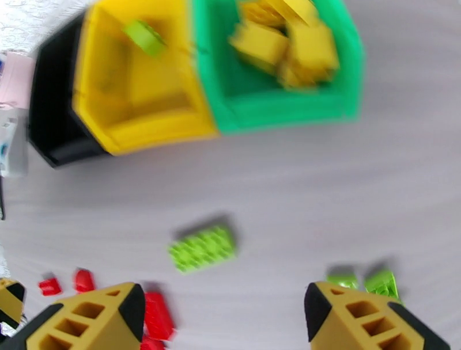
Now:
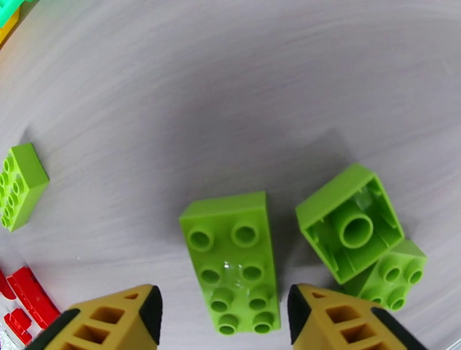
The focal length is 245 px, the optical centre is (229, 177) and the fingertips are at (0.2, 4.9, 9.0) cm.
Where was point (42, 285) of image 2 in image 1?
[177, 307]
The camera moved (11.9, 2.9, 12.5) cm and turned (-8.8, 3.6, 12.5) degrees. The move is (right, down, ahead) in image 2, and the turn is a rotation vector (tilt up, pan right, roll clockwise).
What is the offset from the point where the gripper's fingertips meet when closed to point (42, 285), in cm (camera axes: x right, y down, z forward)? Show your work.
Same point in image 1: (177, 307)
Lens distortion: too large to triangulate
Estimated depth ~ 15.0 cm
Right of the camera ~ -17.0 cm
Down from the camera ~ 9.9 cm
Offset = (right, down, depth) - fingertips = (-17.0, 9.9, 15.0) - (0.2, 4.9, 9.0) = (-17.2, 5.0, 6.0) cm
Between the fingers? no
